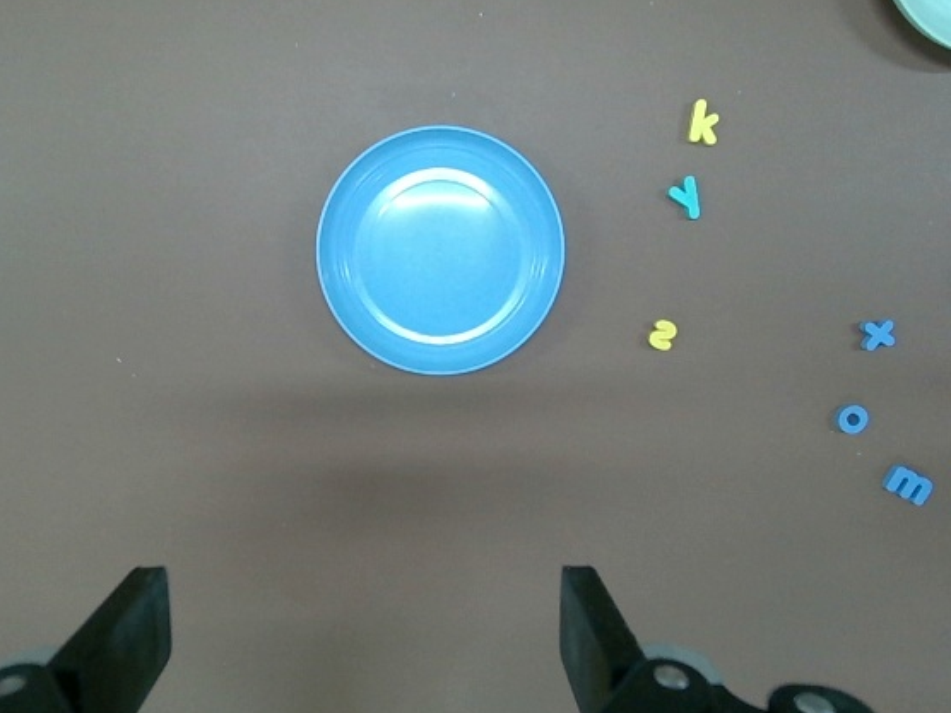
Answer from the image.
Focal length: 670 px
[request] Where's the blue plate seen at x=440, y=238 relative to the claw, left or right?
A) right
B) left
[reply] A)
[request] Measured only along the gripper's pointing direction, how far away from the fingertips is the blue plate seen at x=440, y=238?
A) 15 inches
B) 26 inches
[reply] A)
